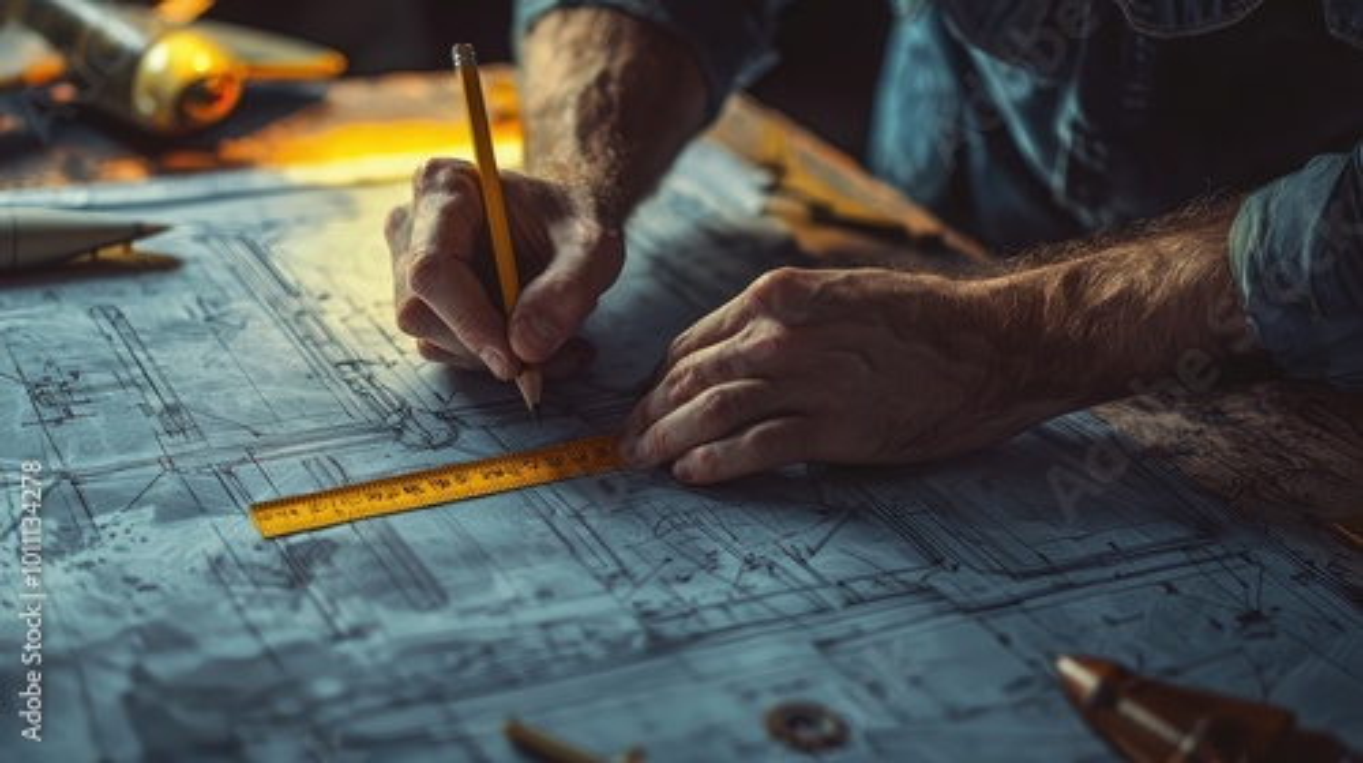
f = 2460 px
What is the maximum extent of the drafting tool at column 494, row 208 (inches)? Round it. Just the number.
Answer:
7
